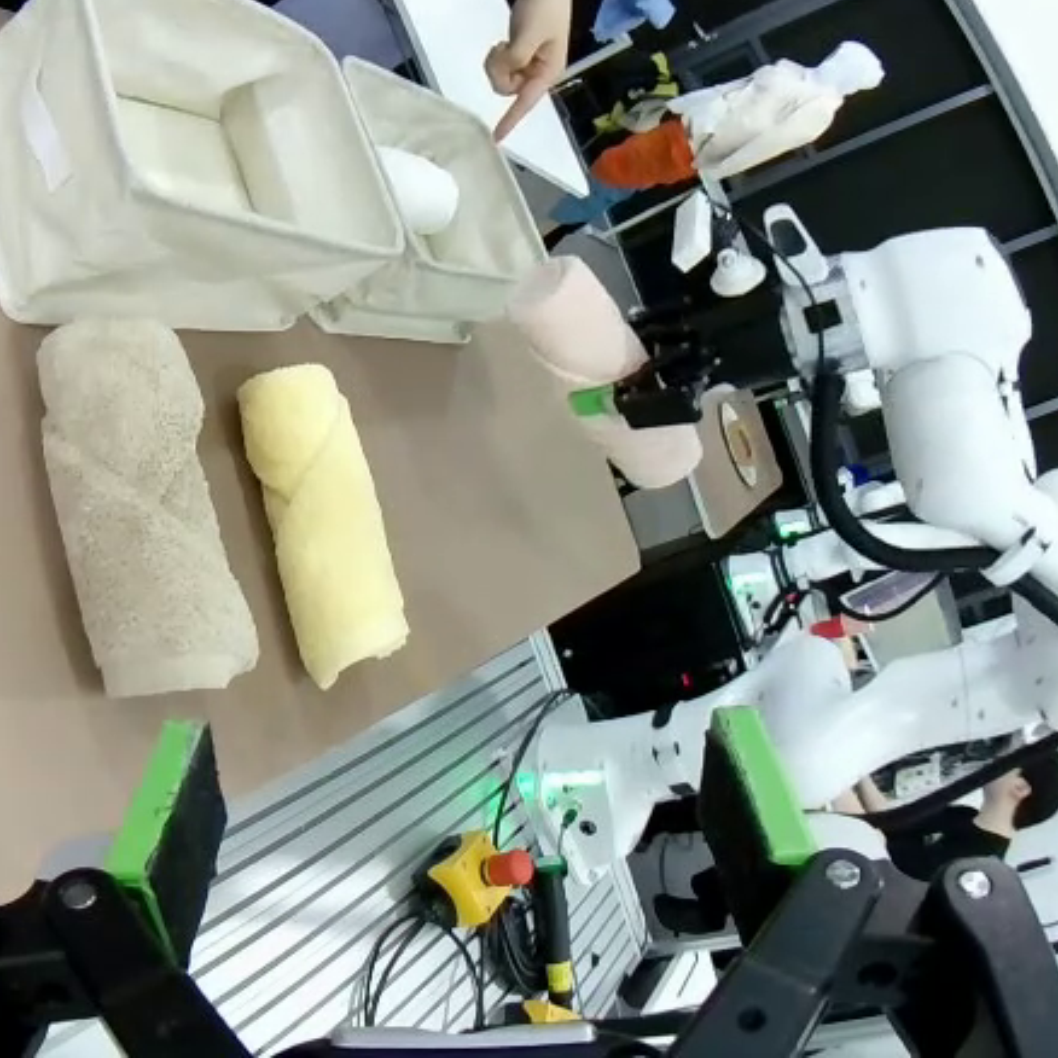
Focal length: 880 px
in this photo, which way does the pinkish cream towel at (x=566, y=315) have to slide to end up at the tan towel at (x=165, y=609): right or left?
(1) left (2) right
1
Given a 0.05 m finger opening, is the yellow towel at (x=298, y=431) too wide?
(1) No (2) Yes
2
Vertically in the image, from the tan towel at (x=165, y=609) to the yellow towel at (x=298, y=431): up or down?
(1) down (2) up
2
Look at the tan towel at (x=165, y=609). Is the pinkish cream towel at (x=566, y=315) farther from the camera than that, or closer?
(1) closer (2) farther
2
Which is it in the photo: is the yellow towel at (x=298, y=431) to the left or to the right of the pinkish cream towel at (x=566, y=315)?
(1) left (2) right
1
With respect to the tan towel at (x=165, y=609), does the pinkish cream towel at (x=566, y=315) appear down or up in the frame?
(1) down (2) up
2
